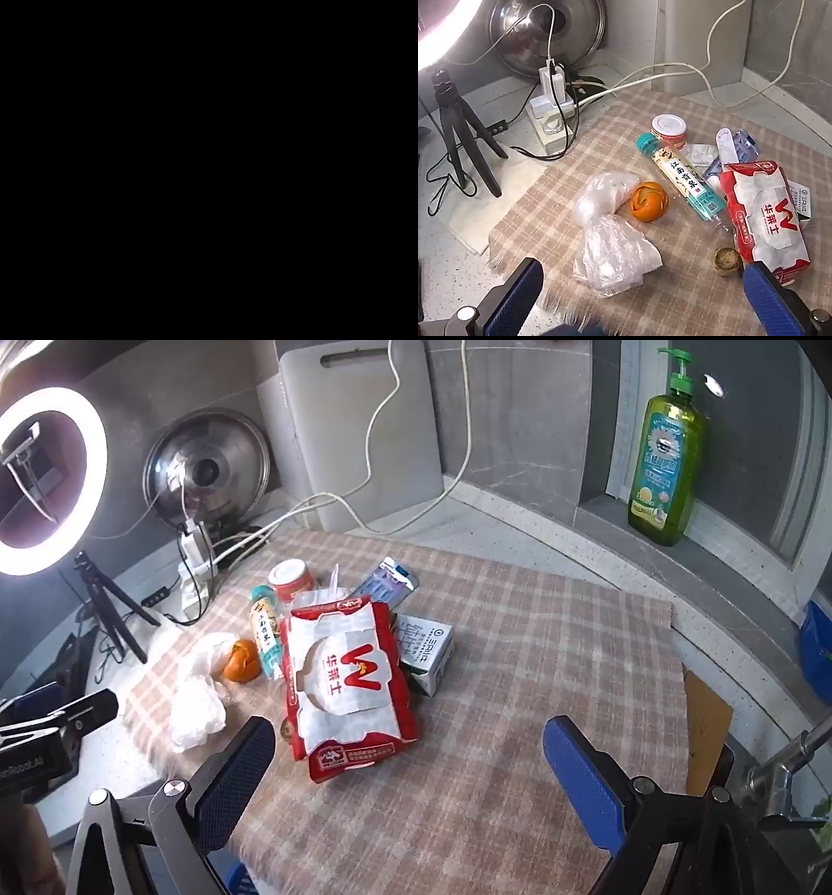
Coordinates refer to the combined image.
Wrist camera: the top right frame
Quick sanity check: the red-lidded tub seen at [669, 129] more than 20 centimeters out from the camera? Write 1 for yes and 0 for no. 1
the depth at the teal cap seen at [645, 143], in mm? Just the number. 365
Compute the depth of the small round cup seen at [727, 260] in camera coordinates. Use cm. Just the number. 25.1
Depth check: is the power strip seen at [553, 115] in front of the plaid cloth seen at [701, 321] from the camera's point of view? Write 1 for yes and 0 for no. 0
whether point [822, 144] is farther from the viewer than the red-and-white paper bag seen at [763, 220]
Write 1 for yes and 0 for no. 1
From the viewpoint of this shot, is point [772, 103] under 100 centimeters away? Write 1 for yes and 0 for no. 1
